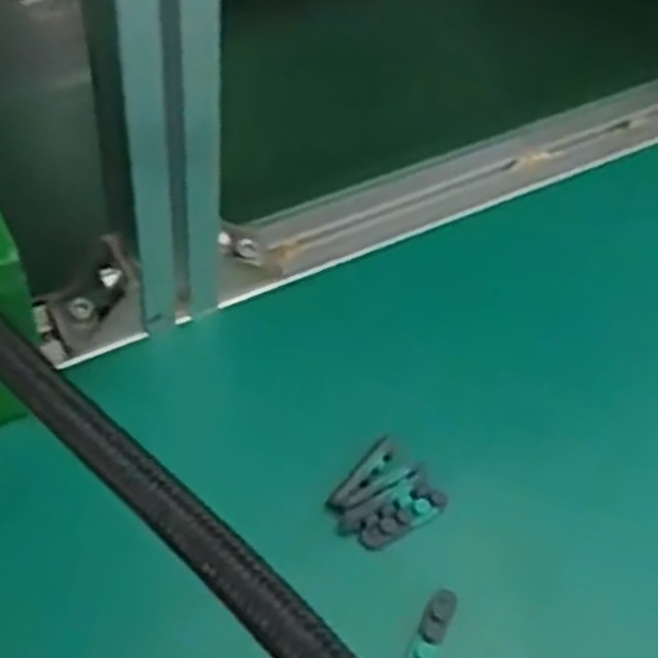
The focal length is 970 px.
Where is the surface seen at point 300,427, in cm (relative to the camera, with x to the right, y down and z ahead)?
(-1.6, 5.5, 53.5)

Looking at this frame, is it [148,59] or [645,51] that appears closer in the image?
[148,59]

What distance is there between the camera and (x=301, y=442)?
0.535 m

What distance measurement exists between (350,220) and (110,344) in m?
0.152

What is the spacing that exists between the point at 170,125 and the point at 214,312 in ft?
0.428

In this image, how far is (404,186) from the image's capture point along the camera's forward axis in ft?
1.822

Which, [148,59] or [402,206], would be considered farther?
[402,206]

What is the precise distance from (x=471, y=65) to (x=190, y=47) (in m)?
0.350

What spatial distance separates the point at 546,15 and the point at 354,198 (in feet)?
0.872

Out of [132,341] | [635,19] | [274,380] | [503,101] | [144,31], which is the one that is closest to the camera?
[144,31]

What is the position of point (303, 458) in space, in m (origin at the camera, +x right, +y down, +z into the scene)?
(-0.014, 0.072, 0.535)

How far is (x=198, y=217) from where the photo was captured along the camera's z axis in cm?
43.2

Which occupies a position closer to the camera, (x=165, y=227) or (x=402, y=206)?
(x=165, y=227)

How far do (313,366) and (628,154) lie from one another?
0.761 feet

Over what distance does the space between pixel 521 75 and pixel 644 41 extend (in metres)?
0.111

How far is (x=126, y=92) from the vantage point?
358 mm

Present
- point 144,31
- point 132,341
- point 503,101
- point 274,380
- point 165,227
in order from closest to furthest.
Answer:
point 144,31 → point 165,227 → point 132,341 → point 274,380 → point 503,101

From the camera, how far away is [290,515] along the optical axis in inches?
20.97

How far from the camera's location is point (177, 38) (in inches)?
13.78

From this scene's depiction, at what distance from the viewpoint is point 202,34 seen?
354 mm

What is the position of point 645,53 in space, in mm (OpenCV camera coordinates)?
(228, -199, 710)

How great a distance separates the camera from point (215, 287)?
1.583ft

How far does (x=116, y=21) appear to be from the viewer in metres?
0.332
